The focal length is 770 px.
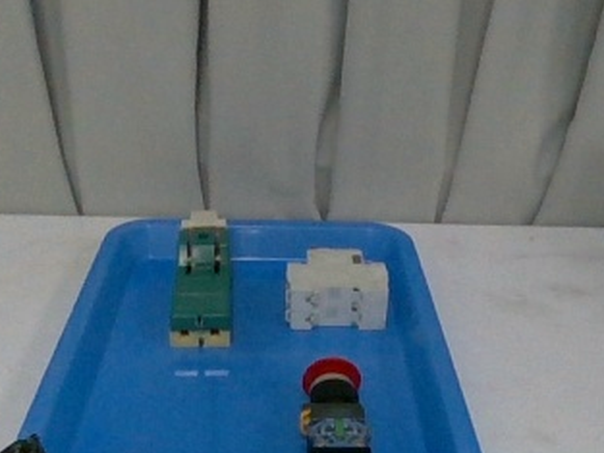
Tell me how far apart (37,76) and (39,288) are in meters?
0.182

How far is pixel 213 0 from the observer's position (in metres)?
0.624

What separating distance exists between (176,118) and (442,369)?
1.091 feet

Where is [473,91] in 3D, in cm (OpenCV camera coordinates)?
(14.7, -11.5, 67.6)

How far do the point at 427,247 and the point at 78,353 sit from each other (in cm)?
34.4

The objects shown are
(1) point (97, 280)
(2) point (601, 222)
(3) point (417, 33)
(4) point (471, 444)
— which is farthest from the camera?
(2) point (601, 222)

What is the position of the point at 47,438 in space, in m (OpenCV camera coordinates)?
(-0.146, 0.121, 0.428)

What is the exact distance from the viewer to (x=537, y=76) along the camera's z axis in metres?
0.671

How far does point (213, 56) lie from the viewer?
65.0 cm

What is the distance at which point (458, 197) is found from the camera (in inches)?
29.08

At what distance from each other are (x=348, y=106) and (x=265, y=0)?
0.114m

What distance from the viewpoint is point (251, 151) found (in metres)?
0.698

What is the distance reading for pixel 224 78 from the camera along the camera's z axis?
65.9 centimetres

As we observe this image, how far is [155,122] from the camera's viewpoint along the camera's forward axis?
2.245ft

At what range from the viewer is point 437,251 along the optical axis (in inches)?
27.73

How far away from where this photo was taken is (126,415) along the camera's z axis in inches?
19.12

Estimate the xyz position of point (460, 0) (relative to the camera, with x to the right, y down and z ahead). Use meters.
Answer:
(0.127, -0.181, 0.639)

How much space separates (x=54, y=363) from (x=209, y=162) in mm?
276

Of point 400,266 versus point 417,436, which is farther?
point 400,266

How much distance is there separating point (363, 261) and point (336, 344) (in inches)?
2.86

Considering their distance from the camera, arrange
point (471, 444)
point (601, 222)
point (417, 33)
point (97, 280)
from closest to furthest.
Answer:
point (471, 444) → point (97, 280) → point (417, 33) → point (601, 222)

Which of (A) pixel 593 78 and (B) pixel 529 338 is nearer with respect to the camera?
(B) pixel 529 338
